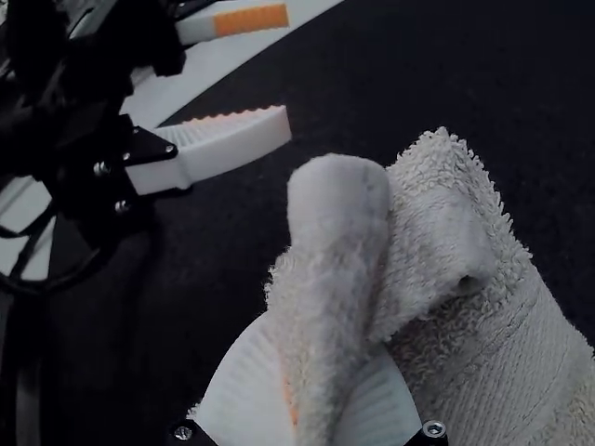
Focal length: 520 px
<question>Which is closer to where the photo was taken from, the spot at pixel (509, 15) or the spot at pixel (580, 165)?</question>
<answer>The spot at pixel (580, 165)</answer>
<question>Answer this for the image: the spot at pixel (522, 131) closer to the camera than the spot at pixel (147, 306)?</question>
<answer>Yes</answer>
<question>Estimate the distance that separates the spot at pixel (509, 15) and the spot at pixel (580, 165).</question>
<answer>15cm</answer>
<question>Which of these two is further from the camera: the spot at pixel (308, 32), the spot at pixel (174, 225)?</question>
<answer>The spot at pixel (308, 32)</answer>
<question>Find the distance between the spot at pixel (23, 427) and the camera.</question>
<answer>30cm</answer>
